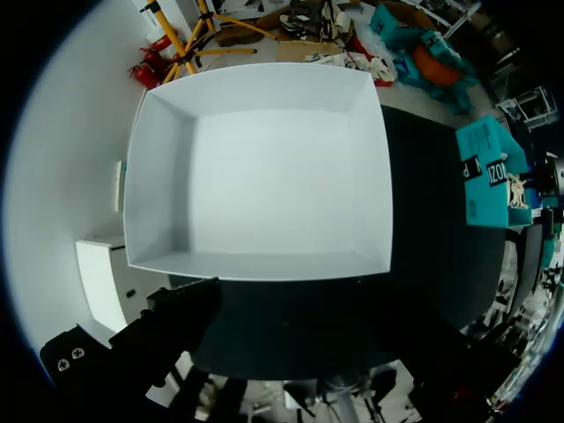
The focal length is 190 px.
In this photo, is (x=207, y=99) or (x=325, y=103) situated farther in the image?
(x=325, y=103)

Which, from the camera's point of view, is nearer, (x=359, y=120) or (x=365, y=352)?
(x=359, y=120)

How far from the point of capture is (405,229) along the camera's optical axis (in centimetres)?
34.7

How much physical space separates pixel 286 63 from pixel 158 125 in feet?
0.818

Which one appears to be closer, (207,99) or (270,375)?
(207,99)

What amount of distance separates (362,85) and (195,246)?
428 mm

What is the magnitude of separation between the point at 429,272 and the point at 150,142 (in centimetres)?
66.1

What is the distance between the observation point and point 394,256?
1.140ft

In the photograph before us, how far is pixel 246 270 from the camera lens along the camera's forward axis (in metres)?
0.235

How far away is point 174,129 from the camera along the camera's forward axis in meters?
0.312

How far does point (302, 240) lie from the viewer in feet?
1.125

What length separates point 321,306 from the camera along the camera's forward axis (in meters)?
0.346

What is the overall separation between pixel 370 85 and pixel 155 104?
1.195ft

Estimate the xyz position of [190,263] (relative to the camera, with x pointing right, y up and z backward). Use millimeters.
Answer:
(-146, -73, -250)

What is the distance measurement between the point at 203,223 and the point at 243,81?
0.887 feet

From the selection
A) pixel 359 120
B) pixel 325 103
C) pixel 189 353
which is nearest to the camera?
pixel 359 120

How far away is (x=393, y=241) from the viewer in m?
0.347

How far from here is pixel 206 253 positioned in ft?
1.095

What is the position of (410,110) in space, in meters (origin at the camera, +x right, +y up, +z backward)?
(1.028, 0.881, -1.115)

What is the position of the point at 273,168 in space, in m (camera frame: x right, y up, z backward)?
(-0.025, 0.089, -0.340)

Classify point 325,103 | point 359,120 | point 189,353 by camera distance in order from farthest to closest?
point 189,353 > point 325,103 > point 359,120

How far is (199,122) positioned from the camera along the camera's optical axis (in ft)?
1.104

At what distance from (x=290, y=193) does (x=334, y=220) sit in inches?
3.82
